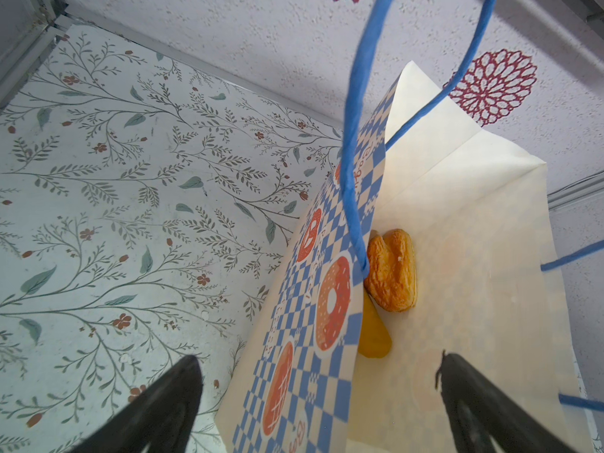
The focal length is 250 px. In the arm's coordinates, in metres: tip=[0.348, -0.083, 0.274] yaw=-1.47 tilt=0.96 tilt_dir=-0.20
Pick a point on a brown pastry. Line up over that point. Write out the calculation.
Brown pastry: at (391, 270)
Where the gripper would land: (240, 356)
Offset right in the picture: about 0.162 m
Offset up in the picture: about 0.090 m
Picture right, in the arm's axes = (cos(yaw), sin(yaw)) = (cos(-1.47), sin(-1.47)) = (0.101, -0.995)
Picture up, in the arm's axes = (-sin(yaw), cos(yaw)) = (0.995, 0.101)
Move = offset right * picture right + offset up * picture up = 0.162 * (0.101, -0.995) + 0.090 * (0.995, 0.101) = (0.106, -0.152) m
Target = tip + move = (0.348, -0.083) + (0.106, -0.152) = (0.454, -0.235) m
Distance to move = sqrt(0.106^2 + (-0.152)^2) = 0.185 m
Lined up before moving (within 0.02 m)? 0.185 >= 0.02, so no
